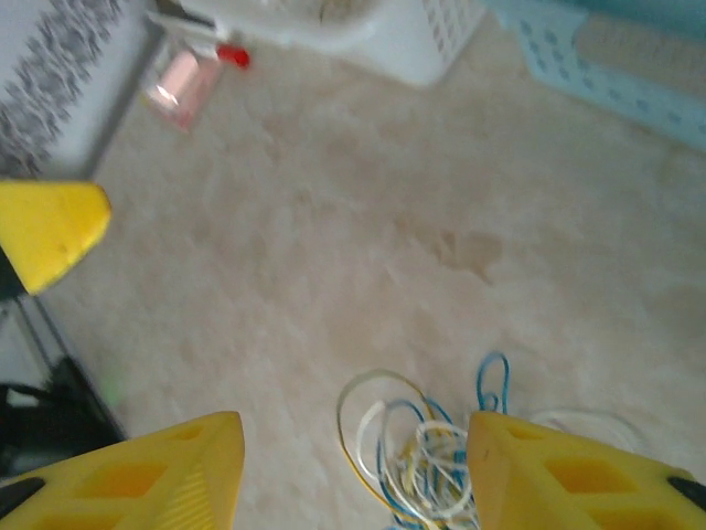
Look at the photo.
If the light-blue basket @ (545, 24) gets towed away from the middle of the image, which side goes first, right or left?
right
If the robot turned its wrist camera as little as possible so that the light-blue basket @ (545, 24) just slipped out of view, would it turn left or right?
left
